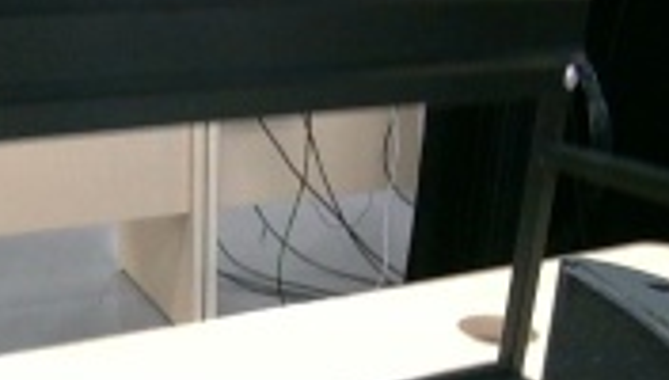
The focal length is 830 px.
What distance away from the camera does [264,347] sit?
0.46 meters

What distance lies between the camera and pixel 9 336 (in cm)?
190.2

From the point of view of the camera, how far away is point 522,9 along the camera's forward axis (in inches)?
13.78

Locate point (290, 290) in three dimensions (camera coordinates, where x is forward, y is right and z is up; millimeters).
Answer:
(2155, -119, -262)

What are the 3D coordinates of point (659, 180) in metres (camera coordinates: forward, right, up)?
(0.342, 0.118, 0.003)

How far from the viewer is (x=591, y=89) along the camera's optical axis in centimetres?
142.6

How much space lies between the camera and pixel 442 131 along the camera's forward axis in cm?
159.6

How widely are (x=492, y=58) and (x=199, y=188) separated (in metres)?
1.34

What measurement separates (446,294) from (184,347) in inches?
7.41

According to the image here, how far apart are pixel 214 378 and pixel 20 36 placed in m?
0.23

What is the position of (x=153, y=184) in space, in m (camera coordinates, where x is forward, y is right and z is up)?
(1.599, -0.356, 0.012)

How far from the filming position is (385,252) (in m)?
2.14

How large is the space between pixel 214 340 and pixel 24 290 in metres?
1.92

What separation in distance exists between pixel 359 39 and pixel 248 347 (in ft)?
0.69

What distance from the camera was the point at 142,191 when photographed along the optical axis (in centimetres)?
158.9

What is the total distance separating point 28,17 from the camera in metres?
0.24

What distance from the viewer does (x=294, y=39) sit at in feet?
0.98

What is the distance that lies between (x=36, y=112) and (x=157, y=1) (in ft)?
0.17
